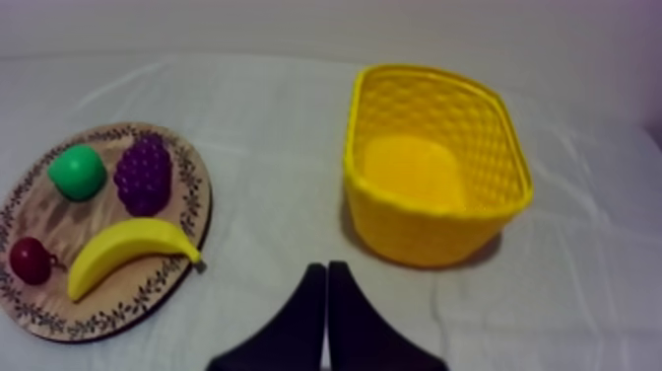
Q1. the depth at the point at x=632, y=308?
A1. 35.4 cm

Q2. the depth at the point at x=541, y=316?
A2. 34.8 cm

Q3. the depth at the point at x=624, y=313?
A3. 35.0 cm

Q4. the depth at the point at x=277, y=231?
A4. 39.0 cm

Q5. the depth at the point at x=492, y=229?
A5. 31.6 cm

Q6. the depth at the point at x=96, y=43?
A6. 59.4 cm

